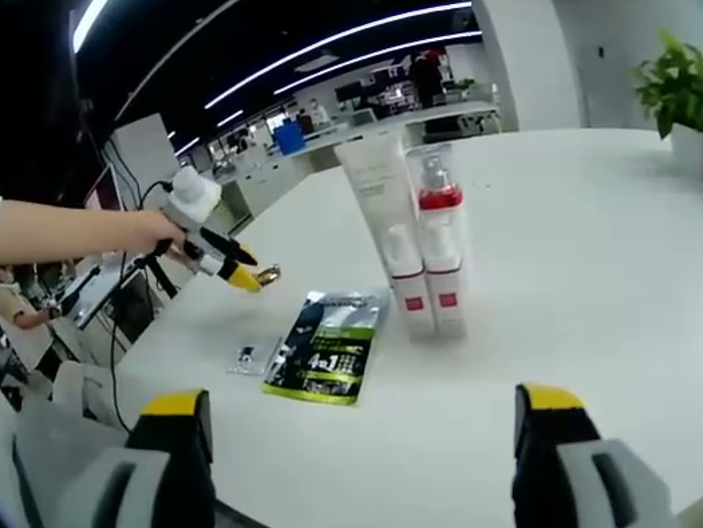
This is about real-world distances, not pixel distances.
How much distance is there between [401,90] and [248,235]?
4.52 meters

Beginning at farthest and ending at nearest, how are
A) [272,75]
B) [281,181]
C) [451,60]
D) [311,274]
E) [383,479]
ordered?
[272,75]
[451,60]
[281,181]
[311,274]
[383,479]

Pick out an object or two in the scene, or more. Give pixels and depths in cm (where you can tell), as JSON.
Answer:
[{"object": "red cap", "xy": [441, 199], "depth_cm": 21.7}, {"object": "green potted plant", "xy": [692, 90]}]

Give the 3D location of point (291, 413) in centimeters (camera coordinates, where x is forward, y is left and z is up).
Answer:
(23.6, 5.8, -14.2)

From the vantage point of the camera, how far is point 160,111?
3.55 m

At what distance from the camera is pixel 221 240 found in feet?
1.37

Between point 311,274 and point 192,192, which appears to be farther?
point 311,274

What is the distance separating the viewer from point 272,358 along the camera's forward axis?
1.024 feet

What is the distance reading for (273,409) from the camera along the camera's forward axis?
246mm

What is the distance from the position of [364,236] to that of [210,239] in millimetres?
265

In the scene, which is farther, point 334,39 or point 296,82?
point 296,82

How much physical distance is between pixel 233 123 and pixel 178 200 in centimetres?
598.4

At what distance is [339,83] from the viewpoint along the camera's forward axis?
15.637ft

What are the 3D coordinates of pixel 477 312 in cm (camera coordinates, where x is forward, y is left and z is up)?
(26.4, -12.8, -5.0)

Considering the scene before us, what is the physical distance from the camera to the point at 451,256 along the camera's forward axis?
20.5 cm

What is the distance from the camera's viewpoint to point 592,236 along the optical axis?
0.912 feet

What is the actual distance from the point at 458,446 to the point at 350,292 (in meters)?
0.24

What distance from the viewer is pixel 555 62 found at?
1.50 metres
